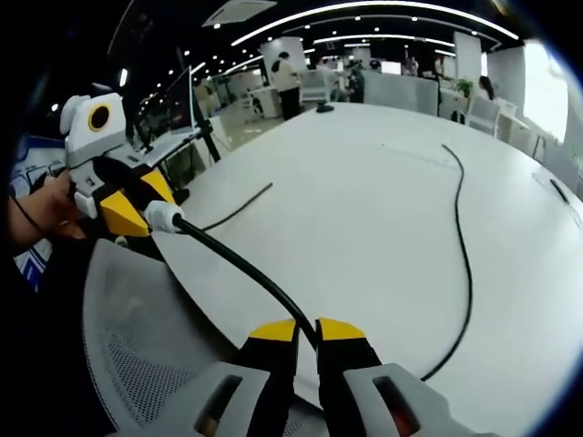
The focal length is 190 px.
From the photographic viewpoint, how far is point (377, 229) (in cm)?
29.9

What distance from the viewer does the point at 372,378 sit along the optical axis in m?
0.045

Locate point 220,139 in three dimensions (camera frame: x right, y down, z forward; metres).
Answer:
(-0.886, -0.972, 1.883)

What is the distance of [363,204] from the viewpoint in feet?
1.133

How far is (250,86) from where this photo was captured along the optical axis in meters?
4.302

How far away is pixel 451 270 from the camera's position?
0.215m

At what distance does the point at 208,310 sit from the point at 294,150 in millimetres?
500

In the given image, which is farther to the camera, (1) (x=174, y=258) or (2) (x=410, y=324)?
(1) (x=174, y=258)

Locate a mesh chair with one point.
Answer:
(156, 365)

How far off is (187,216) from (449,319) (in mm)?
568

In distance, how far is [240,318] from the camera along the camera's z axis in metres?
0.235

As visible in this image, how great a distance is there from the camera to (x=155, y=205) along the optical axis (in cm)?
10.3

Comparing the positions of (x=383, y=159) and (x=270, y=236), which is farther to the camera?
(x=383, y=159)

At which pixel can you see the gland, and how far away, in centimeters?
(163, 217), 9.8 centimeters

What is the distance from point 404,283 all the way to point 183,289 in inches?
14.22

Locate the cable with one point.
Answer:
(236,264)

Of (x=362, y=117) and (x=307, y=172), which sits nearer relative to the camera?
(x=307, y=172)

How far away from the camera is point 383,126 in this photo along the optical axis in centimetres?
63.3

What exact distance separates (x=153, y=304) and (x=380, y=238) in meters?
0.381

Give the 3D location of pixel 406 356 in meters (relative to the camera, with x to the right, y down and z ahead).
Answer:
(0.123, 0.150, 0.159)
